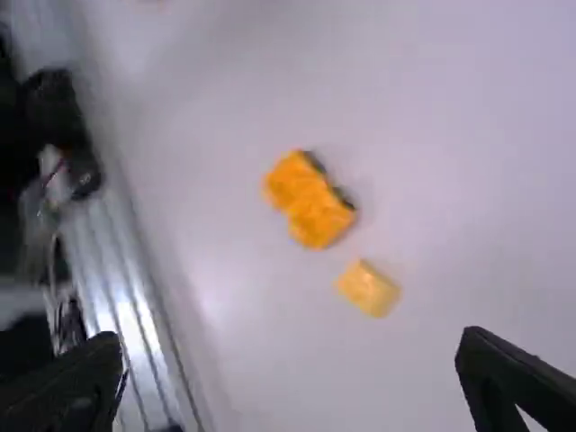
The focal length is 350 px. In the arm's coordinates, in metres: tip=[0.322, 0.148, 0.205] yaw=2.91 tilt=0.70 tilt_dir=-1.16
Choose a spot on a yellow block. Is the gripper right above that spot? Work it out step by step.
Yellow block: pixel (364, 287)
Going straight down, the gripper lands at: (417, 281)
Error right in the picture ≈ -0.046 m
Error up in the picture ≈ -0.006 m
Picture right, in the arm's axes = (cos(yaw), sin(yaw)) = (cos(2.91), sin(2.91)) = (-0.973, 0.230)
Picture up, in the arm's axes = (-sin(yaw), cos(yaw)) = (-0.230, -0.973)
Move = error right * picture right + error up * picture up = -0.046 * (-0.973, 0.230) + (-0.006) * (-0.230, -0.973) = (0.046, -0.005) m
Target = tip + move = (0.322, 0.148) + (0.046, -0.005) = (0.368, 0.143) m
Distance to move = sqrt(0.046^2 + (-0.005)^2) = 0.046 m
Lined up (within 0.02 m)? 0.046 >= 0.02, so no
